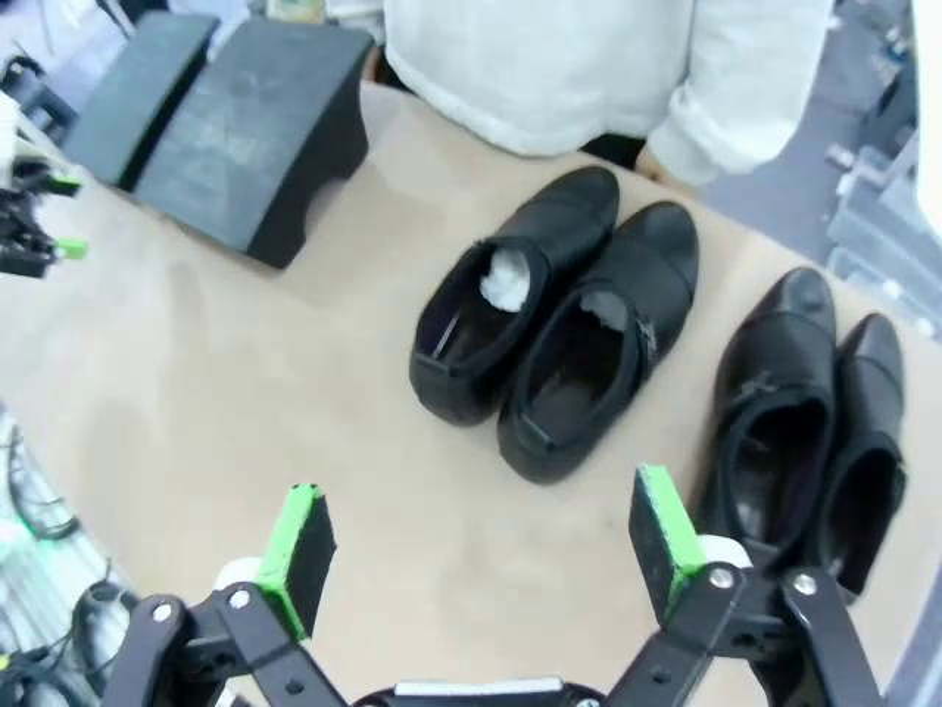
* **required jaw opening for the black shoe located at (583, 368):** 7.7 cm
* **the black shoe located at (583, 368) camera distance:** 40.3 cm
